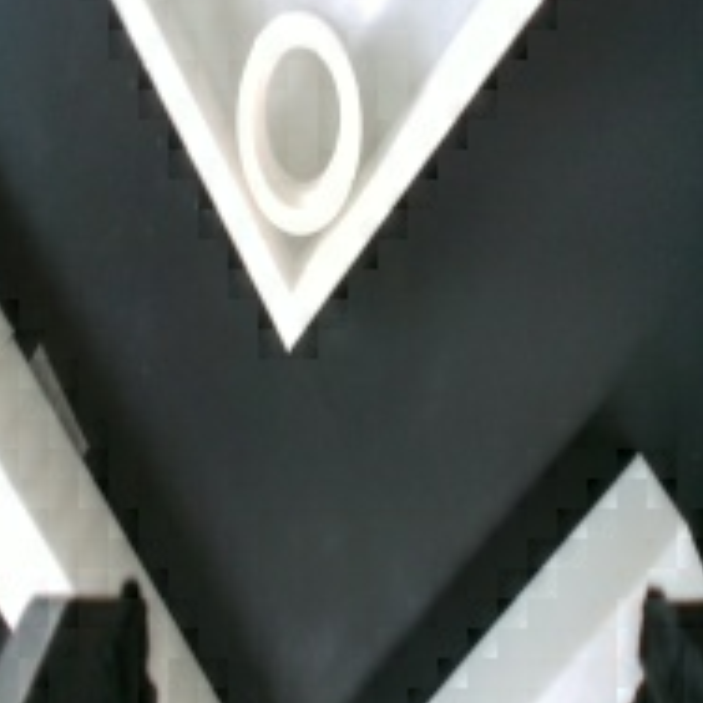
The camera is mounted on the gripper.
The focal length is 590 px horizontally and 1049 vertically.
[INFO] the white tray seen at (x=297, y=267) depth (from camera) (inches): 6.6
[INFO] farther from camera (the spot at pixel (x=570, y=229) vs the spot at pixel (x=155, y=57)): spot at pixel (x=570, y=229)
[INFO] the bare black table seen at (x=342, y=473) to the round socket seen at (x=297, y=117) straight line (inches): 2.7
